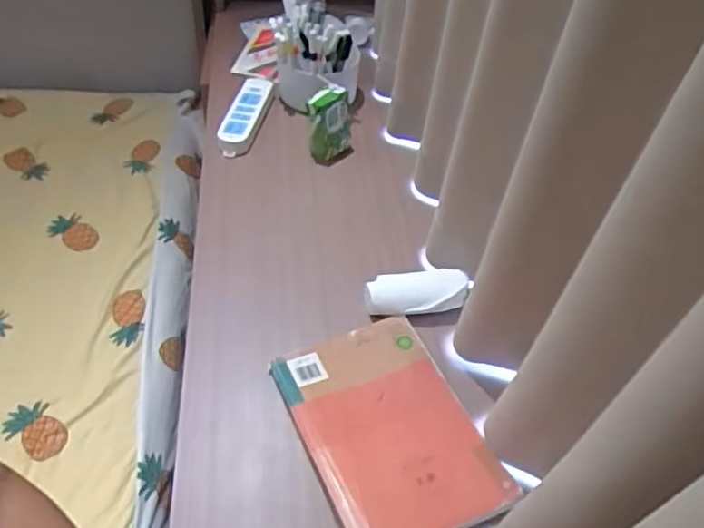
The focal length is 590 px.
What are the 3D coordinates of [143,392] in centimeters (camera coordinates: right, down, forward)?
(-40.1, 24.7, 113.4)

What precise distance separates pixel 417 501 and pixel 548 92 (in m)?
0.402

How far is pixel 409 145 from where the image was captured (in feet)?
3.333

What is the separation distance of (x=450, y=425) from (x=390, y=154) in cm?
61.1

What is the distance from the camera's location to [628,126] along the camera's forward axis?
495mm

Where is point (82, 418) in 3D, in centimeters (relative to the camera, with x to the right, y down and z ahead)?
(-47.6, 27.3, 104.1)

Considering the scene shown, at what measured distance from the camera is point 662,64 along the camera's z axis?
455 mm

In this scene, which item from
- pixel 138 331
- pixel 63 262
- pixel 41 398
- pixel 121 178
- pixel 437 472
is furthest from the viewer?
pixel 121 178

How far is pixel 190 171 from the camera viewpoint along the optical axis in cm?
155.9

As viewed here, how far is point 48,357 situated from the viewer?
114.1 centimetres

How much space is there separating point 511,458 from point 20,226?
1211 millimetres

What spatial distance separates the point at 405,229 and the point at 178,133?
30.17 inches

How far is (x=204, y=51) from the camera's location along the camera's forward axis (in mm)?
1549

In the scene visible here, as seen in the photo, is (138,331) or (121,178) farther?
(121,178)

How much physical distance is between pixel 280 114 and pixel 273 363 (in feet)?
1.837

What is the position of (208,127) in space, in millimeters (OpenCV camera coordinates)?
(-410, -390, 1682)

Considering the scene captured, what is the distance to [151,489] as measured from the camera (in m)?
1.010

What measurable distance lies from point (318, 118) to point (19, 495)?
2.235ft

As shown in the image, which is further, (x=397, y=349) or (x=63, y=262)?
(x=63, y=262)

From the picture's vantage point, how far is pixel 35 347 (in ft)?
3.794

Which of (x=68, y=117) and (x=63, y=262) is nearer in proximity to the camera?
(x=63, y=262)

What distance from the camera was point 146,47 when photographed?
1647 millimetres

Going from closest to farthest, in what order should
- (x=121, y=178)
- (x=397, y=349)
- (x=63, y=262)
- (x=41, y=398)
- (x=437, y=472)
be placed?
(x=437, y=472) → (x=397, y=349) → (x=41, y=398) → (x=63, y=262) → (x=121, y=178)
